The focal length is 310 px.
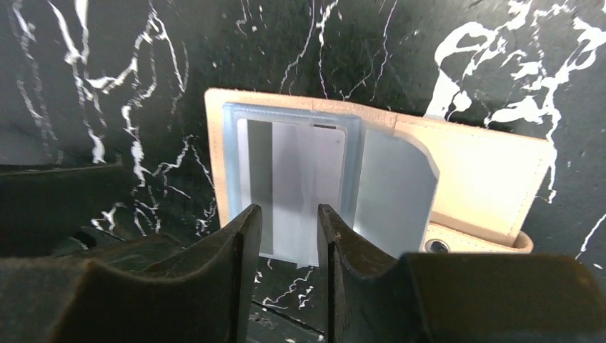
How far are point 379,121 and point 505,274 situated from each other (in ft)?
0.452

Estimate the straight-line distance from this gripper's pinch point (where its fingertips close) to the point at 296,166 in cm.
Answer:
4.7

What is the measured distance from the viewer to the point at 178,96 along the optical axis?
0.203 metres

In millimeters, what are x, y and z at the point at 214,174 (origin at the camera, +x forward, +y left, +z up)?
(213, 61, 1)

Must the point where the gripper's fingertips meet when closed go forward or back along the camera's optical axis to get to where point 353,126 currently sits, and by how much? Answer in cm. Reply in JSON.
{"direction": "forward", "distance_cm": 2.0}

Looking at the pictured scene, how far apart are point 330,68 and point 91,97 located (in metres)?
0.186

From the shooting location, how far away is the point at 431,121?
15.5 centimetres

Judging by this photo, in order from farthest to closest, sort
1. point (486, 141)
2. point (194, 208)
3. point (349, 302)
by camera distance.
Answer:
1. point (194, 208)
2. point (486, 141)
3. point (349, 302)

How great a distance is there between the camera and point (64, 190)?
159 millimetres

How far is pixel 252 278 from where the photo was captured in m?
0.131

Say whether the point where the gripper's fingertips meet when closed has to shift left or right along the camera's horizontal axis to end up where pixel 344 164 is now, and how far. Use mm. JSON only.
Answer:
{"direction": "right", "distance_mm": 32}

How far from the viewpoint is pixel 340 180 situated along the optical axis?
18.5 centimetres

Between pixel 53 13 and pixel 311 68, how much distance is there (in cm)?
18.9

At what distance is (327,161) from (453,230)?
3.05 inches

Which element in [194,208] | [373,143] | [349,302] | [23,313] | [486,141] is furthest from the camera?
[194,208]

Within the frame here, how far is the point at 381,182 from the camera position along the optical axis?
173mm

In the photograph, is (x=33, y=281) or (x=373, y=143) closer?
(x=33, y=281)

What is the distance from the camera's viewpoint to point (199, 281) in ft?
0.207

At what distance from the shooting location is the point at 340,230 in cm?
10.7

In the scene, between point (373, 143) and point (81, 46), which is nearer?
point (373, 143)

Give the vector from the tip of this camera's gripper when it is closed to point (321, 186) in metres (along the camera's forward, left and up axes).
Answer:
(0.041, -0.019, 0.010)

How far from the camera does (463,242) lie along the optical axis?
16.1cm

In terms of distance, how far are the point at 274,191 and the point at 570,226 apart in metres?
0.163

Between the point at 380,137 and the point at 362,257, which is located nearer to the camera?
the point at 362,257

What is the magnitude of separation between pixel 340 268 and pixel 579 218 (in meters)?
0.149

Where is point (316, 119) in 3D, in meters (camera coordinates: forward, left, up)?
(0.174, -0.007, 0.031)

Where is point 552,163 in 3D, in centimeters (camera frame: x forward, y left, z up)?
(14.6, -11.9, 0.5)
